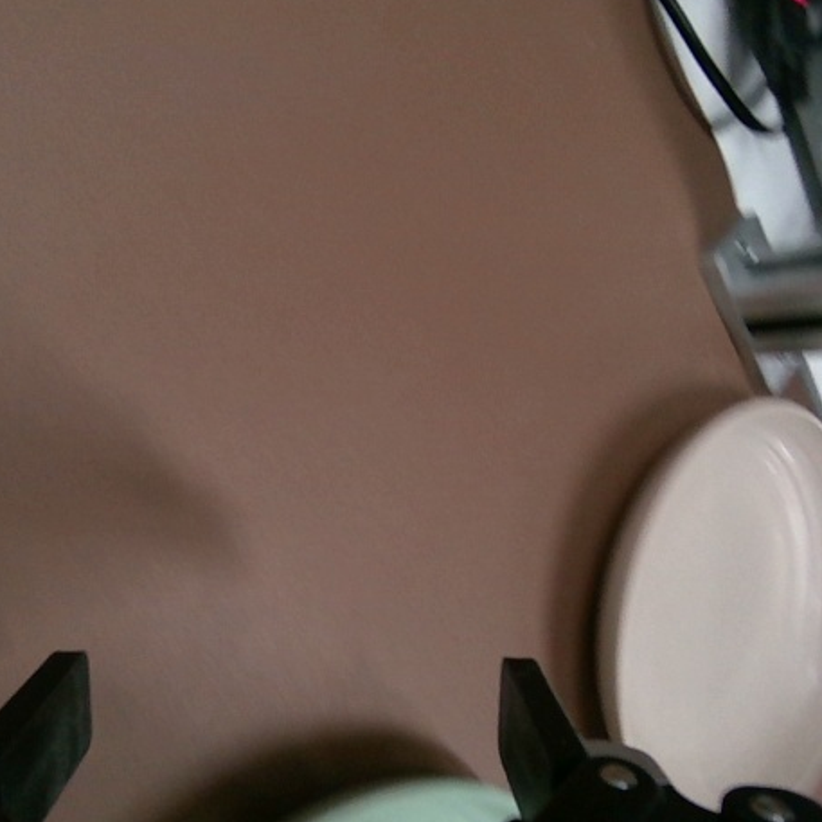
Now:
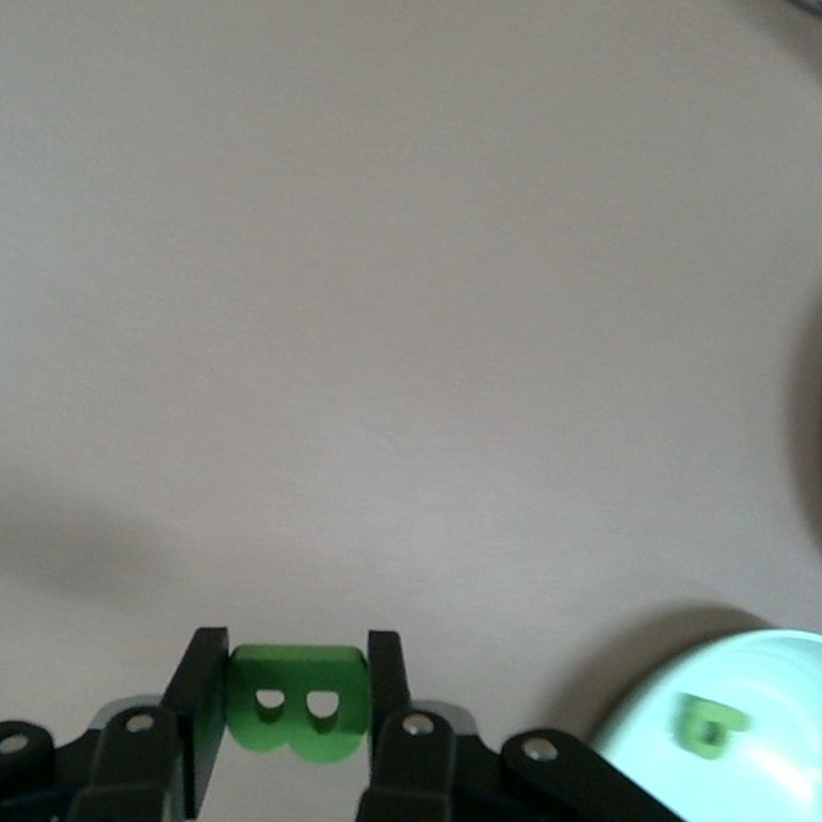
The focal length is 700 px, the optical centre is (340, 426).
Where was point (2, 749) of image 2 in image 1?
on the gripper
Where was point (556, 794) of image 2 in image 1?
on the gripper
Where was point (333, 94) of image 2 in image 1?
out of view
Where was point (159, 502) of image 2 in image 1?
out of view
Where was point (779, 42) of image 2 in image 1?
[664, 131]
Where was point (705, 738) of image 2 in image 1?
out of view
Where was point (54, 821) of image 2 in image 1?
on the gripper
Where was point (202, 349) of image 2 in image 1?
out of view
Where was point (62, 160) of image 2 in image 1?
out of view
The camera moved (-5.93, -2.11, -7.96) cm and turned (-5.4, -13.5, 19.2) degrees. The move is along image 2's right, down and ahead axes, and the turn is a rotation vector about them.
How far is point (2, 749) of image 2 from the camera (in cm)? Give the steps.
Match in image 1: it moves with the camera, so can't triangulate
Depth by eye ≈ 10.8 cm
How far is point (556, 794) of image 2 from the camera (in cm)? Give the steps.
Match in image 1: it moves with the camera, so can't triangulate
Depth by eye ≈ 9.9 cm
